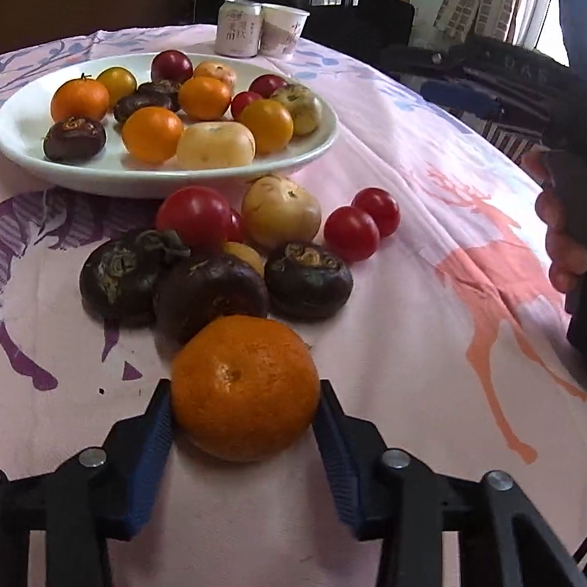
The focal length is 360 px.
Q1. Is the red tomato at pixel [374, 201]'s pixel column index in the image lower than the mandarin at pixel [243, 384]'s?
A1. no

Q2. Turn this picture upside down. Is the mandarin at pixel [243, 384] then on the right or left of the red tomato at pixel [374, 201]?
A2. right

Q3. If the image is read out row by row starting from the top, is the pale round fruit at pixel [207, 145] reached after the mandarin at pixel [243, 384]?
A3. no

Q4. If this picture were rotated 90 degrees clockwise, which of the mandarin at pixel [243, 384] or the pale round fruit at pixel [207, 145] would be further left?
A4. the mandarin

